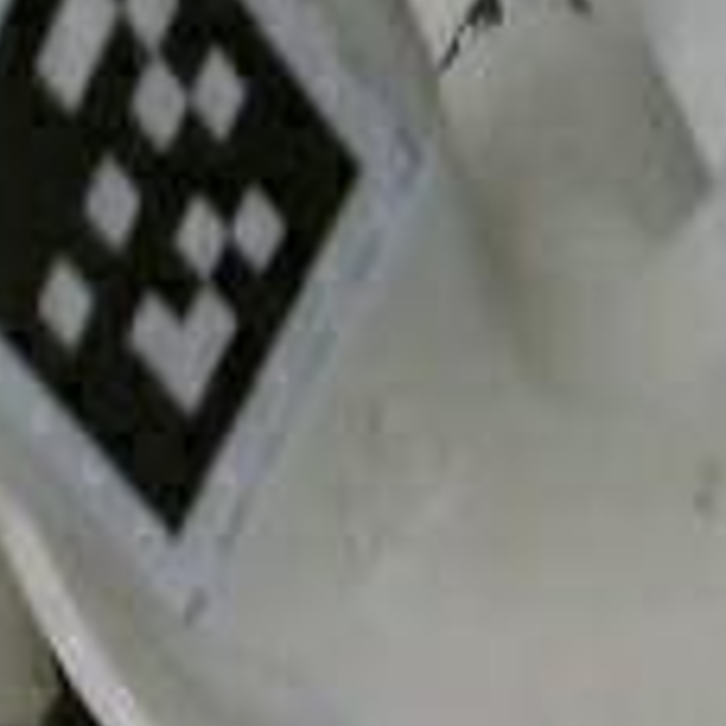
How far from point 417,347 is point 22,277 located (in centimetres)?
2.6

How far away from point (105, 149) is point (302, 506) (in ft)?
0.063

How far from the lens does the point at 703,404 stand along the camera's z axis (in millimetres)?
69

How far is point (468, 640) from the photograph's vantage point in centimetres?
7.5

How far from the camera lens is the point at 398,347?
0.226 ft

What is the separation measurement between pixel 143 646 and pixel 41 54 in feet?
0.470

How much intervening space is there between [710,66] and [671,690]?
0.374 feet

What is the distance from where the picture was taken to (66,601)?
0.188 meters

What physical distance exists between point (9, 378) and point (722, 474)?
49 millimetres

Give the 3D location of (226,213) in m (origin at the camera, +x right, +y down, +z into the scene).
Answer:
(-0.009, -0.006, 0.067)

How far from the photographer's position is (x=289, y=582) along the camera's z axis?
0.073 metres

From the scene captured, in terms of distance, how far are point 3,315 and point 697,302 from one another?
47 millimetres

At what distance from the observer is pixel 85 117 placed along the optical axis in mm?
65

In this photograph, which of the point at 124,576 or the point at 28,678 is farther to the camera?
the point at 28,678

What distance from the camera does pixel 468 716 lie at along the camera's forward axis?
76 mm

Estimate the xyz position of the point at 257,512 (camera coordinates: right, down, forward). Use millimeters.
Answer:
(-7, 6, 72)

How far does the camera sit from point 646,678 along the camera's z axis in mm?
75

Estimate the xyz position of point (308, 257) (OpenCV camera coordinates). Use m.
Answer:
(-0.004, -0.004, 0.067)

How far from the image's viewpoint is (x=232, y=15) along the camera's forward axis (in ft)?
0.208

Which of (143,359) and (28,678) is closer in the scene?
(143,359)
